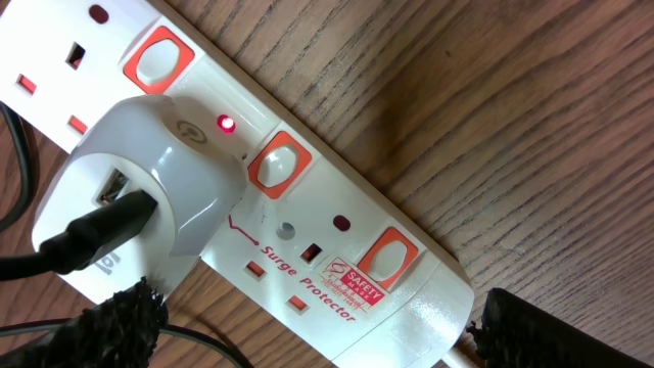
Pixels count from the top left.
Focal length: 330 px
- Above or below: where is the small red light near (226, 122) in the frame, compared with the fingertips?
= above
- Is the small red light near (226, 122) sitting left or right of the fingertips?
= left
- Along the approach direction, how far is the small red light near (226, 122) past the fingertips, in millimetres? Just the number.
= 41
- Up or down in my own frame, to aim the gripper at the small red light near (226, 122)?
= up
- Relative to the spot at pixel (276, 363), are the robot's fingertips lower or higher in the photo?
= higher
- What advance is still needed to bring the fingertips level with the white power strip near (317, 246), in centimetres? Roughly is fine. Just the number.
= 3
